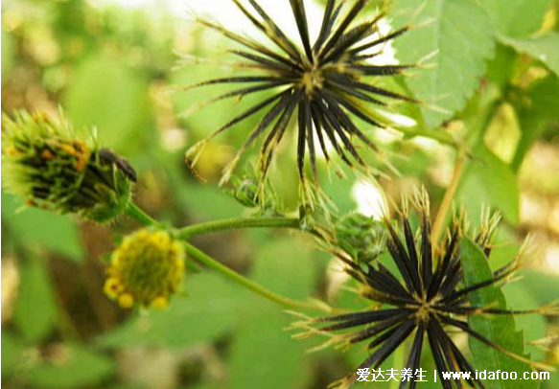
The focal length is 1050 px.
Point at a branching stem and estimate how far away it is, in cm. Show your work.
Position in the image: (251, 283)
Opposite edges: (184, 246), (330, 311)
Span in pixels = sqrt((330 - 184)^2 + (311 - 246)^2) = 160 px
Physical span ≈ 1.8 cm
Depth = focal length * physical span / span in pixels = 1050 * 1.8 / 160 = 11.8 cm
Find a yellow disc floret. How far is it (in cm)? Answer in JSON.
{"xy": [145, 269], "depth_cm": 10.7}
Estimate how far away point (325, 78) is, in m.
0.110
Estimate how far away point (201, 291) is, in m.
0.174
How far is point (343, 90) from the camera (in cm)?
11.0
